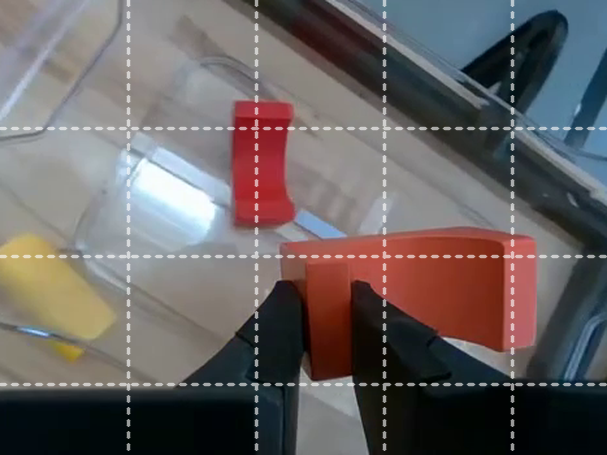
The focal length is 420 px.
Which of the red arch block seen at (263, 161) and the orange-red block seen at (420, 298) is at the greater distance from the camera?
the red arch block
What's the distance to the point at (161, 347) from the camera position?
roughly 22.4cm
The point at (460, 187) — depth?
roughly 26.9cm
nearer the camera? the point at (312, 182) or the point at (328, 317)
the point at (328, 317)
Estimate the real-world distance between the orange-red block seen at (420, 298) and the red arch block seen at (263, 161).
roughly 13.5cm
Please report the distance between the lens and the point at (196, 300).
roughly 23.0cm
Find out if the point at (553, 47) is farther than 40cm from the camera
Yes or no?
no
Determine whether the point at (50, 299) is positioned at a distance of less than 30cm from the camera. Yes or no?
yes
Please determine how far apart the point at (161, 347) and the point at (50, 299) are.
roughly 6.2cm
